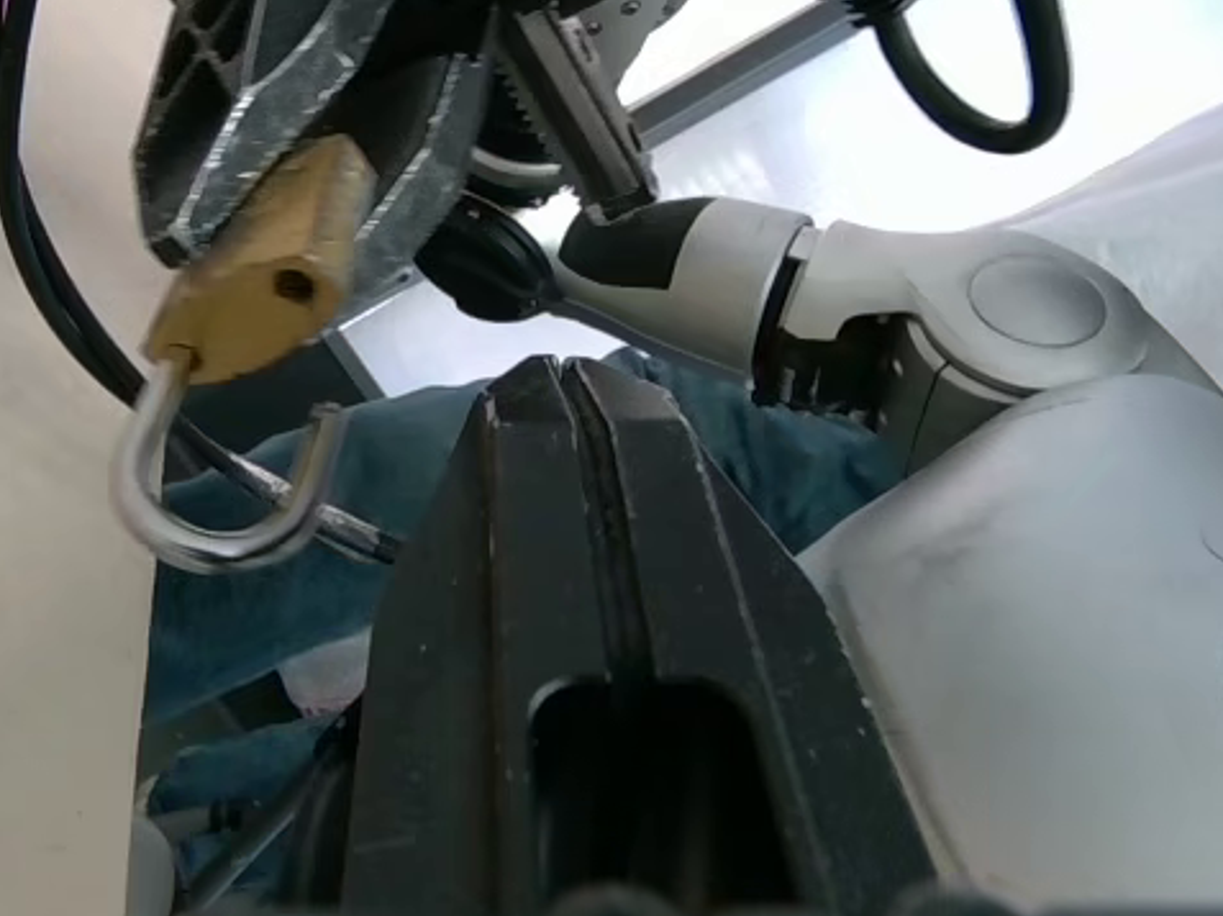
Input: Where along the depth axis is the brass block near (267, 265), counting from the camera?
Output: 9.8 cm
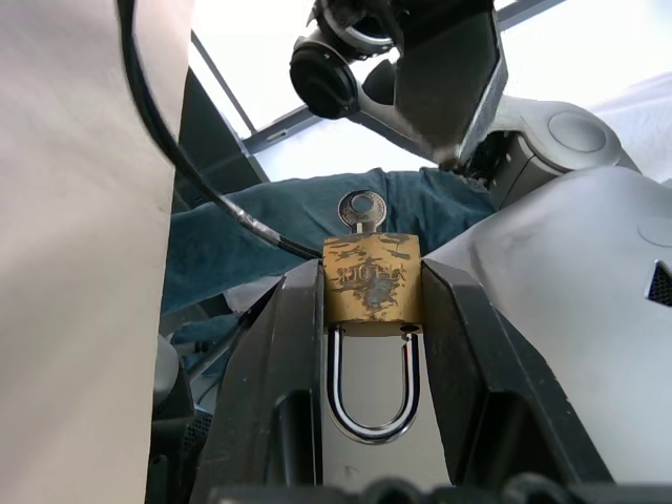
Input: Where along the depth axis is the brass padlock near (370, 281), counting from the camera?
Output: 9.5 cm
